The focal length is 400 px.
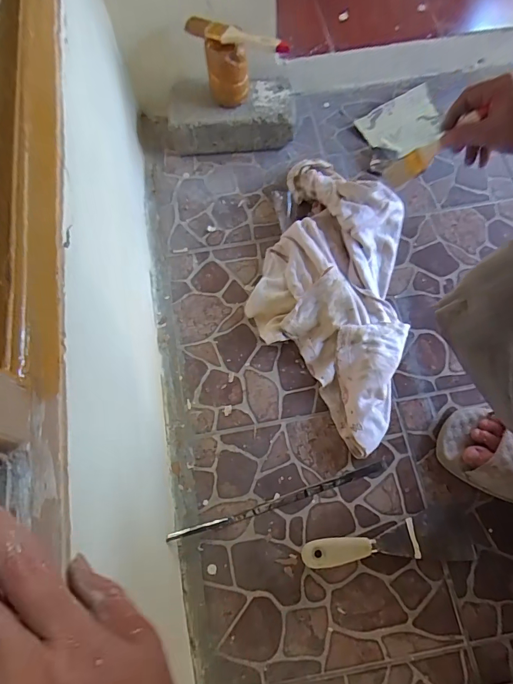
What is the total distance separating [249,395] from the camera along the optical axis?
56.2 cm

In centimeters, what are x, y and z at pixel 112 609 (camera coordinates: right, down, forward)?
(-7.1, 13.2, 18.8)

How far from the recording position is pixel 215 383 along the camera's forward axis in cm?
56.8

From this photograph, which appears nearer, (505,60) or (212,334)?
(212,334)

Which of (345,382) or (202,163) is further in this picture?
(202,163)

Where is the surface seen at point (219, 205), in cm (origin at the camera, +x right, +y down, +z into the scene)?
(-6.2, -22.7, 69.6)

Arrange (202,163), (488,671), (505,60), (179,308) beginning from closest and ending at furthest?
1. (488,671)
2. (179,308)
3. (202,163)
4. (505,60)

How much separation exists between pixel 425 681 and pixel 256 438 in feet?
1.102

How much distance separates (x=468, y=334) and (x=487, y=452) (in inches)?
12.21

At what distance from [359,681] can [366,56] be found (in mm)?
968

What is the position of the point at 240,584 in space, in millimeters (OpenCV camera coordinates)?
(-20, 297, 465)

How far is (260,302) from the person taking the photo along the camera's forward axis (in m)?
0.588

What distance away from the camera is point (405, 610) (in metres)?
0.444

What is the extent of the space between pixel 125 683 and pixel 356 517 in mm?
394

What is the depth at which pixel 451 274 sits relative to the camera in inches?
24.52

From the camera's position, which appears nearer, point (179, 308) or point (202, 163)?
point (179, 308)

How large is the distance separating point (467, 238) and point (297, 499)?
1.625 feet

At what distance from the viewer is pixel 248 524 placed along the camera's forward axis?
492mm

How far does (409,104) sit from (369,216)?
12.66 inches

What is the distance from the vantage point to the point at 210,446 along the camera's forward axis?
1.755ft

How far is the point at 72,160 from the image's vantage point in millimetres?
587

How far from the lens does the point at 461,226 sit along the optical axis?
663 millimetres

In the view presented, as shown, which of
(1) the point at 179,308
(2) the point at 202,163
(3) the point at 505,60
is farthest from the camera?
(3) the point at 505,60
